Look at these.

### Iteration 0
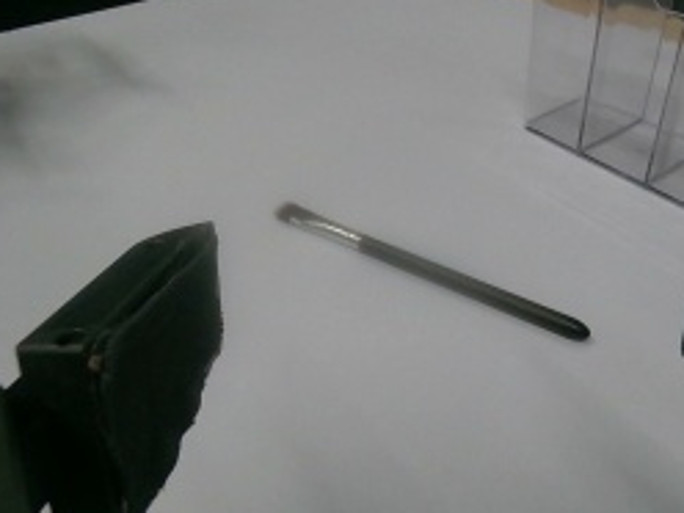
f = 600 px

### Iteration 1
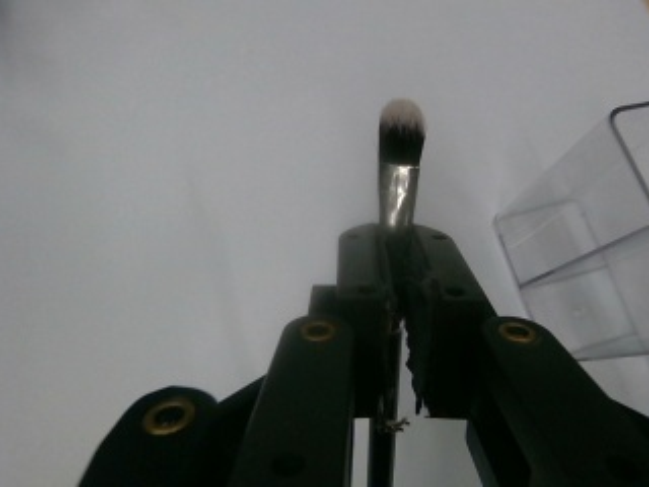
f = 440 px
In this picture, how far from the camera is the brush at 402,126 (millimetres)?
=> 80
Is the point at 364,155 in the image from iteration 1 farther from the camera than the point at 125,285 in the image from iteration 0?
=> yes
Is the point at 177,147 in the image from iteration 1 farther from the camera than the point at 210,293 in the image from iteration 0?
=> yes
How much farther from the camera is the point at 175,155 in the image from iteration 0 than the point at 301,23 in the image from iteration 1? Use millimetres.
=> 72
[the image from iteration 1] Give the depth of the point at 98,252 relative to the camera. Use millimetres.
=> 226
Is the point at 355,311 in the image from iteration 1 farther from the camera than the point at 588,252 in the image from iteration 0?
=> no
